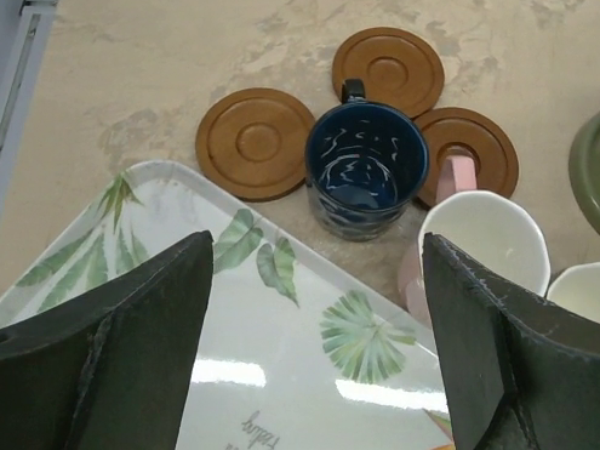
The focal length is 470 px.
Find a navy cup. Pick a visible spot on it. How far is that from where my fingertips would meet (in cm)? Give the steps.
Where the fingertips would meet: at (316, 243), depth ≈ 14.8 cm
Navy cup: at (365, 152), depth ≈ 38.6 cm
Ahead = object depth − fingertip depth = 38.6 − 14.8 = 23.8 cm
Right of the fingertips ≈ 2.7 cm
Down from the fingertips ≈ -3.5 cm
Total distance = √(ahead² + right² + down²) = √(23.8² + 2.7² + (-3.5)²) = 24.2 cm
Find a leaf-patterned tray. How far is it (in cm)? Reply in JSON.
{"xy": [312, 362], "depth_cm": 35.0}
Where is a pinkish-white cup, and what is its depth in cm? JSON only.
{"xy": [486, 225], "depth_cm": 31.1}
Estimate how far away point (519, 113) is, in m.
0.462
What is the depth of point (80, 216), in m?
0.371
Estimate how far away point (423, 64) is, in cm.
46.5
